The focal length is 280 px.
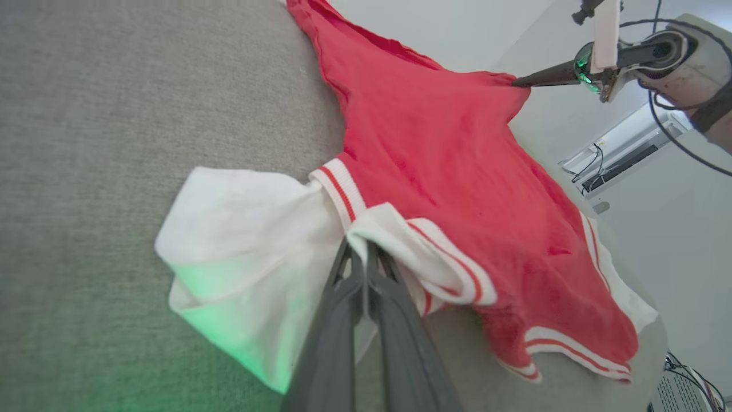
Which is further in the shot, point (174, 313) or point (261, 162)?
point (261, 162)

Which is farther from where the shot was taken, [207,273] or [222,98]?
[222,98]

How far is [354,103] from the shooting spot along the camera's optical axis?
0.179m

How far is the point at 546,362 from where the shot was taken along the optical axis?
0.584 feet

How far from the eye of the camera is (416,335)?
61 millimetres

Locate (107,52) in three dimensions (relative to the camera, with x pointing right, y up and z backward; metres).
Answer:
(-0.112, 0.064, -0.120)

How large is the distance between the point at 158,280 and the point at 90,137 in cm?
5.8

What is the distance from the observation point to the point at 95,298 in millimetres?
78

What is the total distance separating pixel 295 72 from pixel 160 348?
0.532 feet

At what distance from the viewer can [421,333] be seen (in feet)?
0.203

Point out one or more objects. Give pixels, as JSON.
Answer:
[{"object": "shirt", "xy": [458, 171]}]

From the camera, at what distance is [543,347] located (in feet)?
0.577

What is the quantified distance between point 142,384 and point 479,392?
141 millimetres

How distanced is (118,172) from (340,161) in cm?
8.7

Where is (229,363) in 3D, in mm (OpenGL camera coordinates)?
(-42, -52, -88)

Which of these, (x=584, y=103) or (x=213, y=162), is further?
(x=584, y=103)

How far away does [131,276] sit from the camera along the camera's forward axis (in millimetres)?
85

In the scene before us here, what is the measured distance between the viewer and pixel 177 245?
0.305 ft
